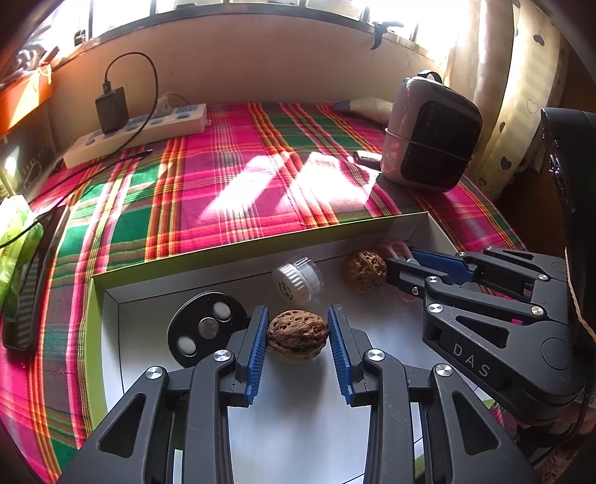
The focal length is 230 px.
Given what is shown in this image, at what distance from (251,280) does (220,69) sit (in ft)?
1.335

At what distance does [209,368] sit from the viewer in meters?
0.070

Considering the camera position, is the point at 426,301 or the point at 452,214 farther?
the point at 452,214

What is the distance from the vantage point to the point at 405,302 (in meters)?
0.151

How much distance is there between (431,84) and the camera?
5.96 inches

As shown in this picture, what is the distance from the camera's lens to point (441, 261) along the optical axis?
5.21 inches

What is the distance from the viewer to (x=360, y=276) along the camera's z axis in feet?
0.453

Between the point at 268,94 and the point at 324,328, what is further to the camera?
the point at 268,94

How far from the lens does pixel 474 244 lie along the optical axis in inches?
8.32

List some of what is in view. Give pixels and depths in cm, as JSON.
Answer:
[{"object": "black disc", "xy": [207, 328], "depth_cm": 9.8}, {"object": "walnut", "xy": [298, 337], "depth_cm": 10.1}, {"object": "white power strip", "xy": [162, 130], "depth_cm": 24.5}, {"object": "shallow white box", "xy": [260, 242], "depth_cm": 12.5}]

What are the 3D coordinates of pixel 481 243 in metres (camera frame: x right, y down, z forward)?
(0.225, -0.012, 0.215)

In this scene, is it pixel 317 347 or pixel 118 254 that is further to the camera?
pixel 118 254

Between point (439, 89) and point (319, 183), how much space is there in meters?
0.166

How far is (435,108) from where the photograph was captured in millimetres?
162

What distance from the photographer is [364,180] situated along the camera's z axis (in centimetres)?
24.4

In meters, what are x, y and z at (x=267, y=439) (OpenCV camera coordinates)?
(-0.016, 0.097, 0.090)

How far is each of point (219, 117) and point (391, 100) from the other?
39.6cm

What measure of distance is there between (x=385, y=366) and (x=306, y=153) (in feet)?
0.808
